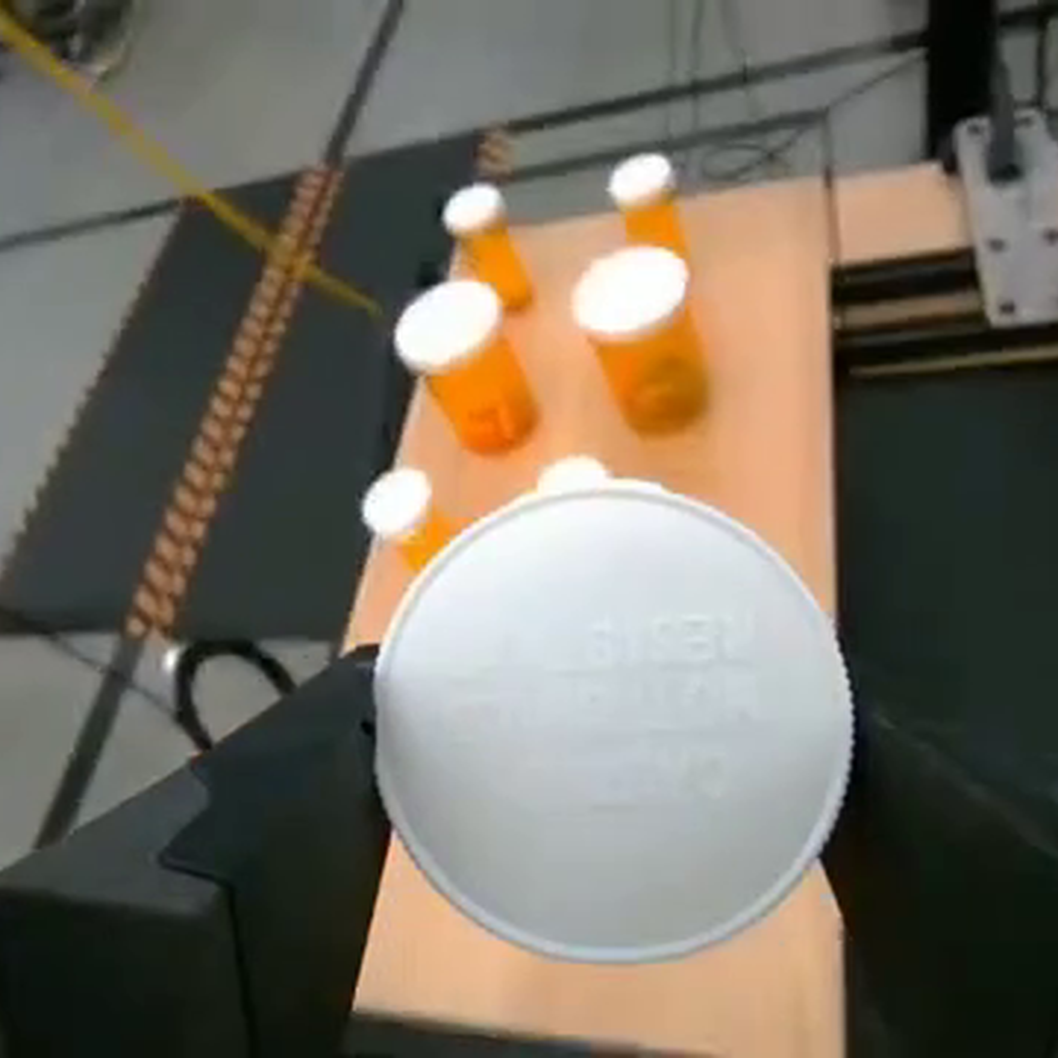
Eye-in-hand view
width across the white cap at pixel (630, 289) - 4.4 cm
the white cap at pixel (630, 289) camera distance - 37.0 cm
